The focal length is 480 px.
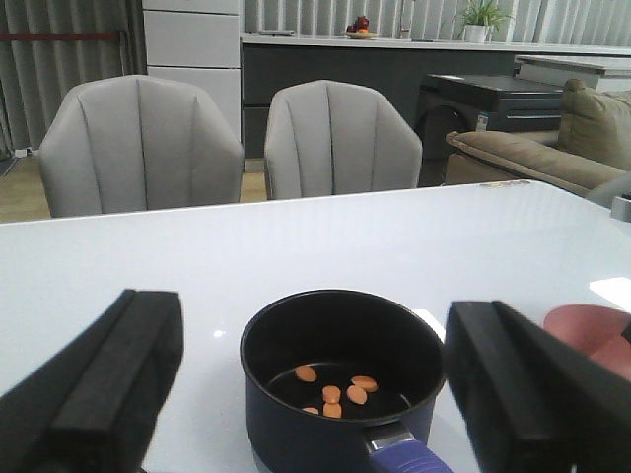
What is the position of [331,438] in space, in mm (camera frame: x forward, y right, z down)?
(332, 10, 152)

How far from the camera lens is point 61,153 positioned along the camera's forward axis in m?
1.121

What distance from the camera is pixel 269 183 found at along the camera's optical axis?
4.185 feet

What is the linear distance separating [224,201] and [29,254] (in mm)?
613

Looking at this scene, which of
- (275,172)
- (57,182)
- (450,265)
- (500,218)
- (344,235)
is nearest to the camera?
(450,265)

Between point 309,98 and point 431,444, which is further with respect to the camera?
point 309,98

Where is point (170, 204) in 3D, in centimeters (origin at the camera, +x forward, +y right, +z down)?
(130.8, -39.5, -2.7)

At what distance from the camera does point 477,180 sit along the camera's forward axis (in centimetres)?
180.0

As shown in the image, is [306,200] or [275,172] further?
[275,172]

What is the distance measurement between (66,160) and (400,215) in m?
0.781

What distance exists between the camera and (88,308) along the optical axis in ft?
1.905

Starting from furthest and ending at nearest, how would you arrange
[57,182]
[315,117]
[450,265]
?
1. [315,117]
2. [57,182]
3. [450,265]

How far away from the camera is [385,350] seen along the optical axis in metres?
0.462

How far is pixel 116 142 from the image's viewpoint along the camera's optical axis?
48.56 inches

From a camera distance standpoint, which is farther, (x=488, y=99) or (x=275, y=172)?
(x=488, y=99)

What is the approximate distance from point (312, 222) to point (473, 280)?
11.62 inches

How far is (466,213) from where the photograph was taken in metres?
0.934

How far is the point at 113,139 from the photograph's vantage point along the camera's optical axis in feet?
4.033

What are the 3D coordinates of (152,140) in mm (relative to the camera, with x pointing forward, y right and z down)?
(1279, -432, -196)

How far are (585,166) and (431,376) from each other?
4.261 ft

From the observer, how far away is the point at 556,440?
72mm

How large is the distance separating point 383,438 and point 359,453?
0.025 metres

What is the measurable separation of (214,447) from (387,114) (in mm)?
1150
